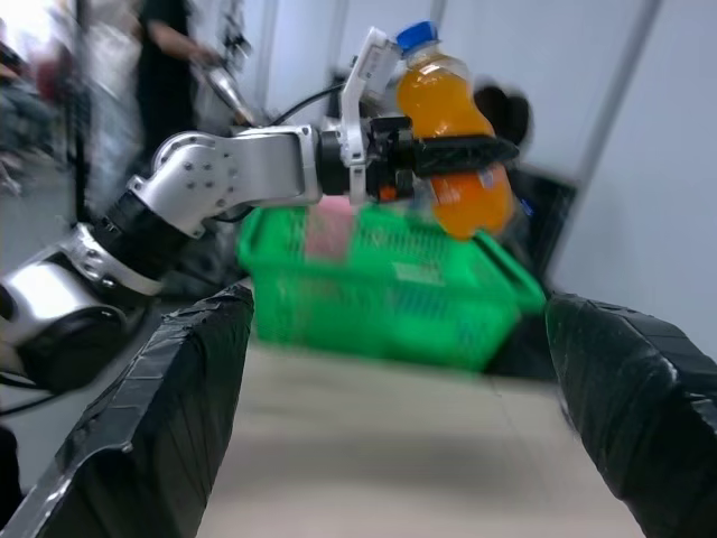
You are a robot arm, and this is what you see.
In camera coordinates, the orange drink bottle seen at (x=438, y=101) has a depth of 325 mm.
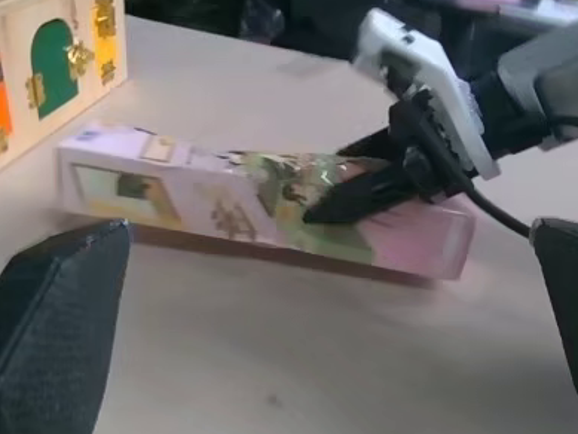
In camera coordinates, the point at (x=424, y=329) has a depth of 337 mm.
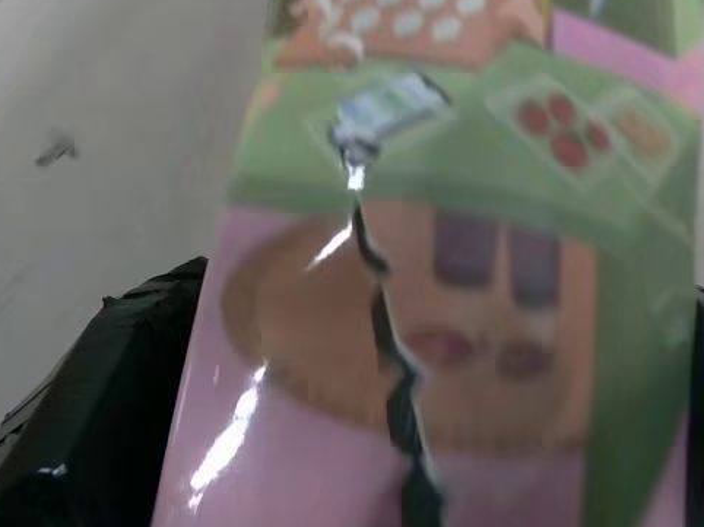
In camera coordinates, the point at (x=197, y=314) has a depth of 61 mm.
